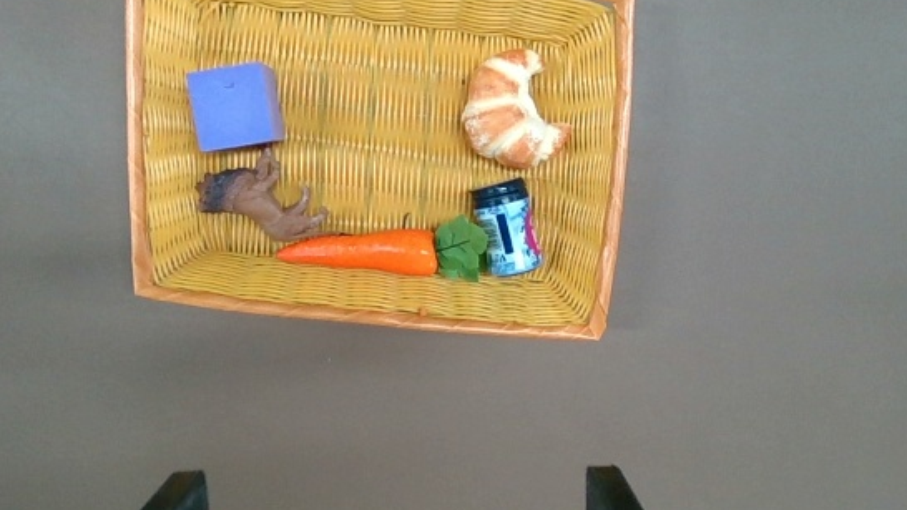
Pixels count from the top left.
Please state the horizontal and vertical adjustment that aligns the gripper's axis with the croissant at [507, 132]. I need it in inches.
right 2.6in, up 4.2in
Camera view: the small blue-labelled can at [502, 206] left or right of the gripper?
right
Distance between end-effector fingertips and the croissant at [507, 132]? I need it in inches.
15.4in
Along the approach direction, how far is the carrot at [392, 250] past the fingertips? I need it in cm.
38.9cm
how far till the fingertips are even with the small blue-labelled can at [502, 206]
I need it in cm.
37.7cm
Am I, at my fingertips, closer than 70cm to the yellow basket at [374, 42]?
yes
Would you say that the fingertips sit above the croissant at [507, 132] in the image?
no
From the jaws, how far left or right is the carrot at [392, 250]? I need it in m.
left 0.028m
